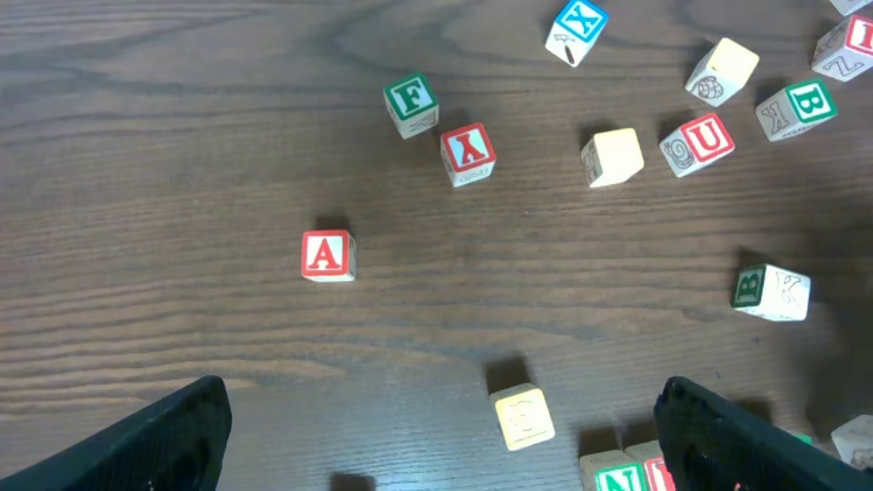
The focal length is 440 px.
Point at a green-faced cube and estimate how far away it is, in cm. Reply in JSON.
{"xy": [411, 97], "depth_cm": 30.8}
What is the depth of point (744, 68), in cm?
31.2
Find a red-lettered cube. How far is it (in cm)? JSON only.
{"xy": [329, 258], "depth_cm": 28.7}
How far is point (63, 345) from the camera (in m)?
0.30
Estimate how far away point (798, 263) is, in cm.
32.1
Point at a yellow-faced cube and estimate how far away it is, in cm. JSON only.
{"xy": [520, 401], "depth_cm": 27.2}
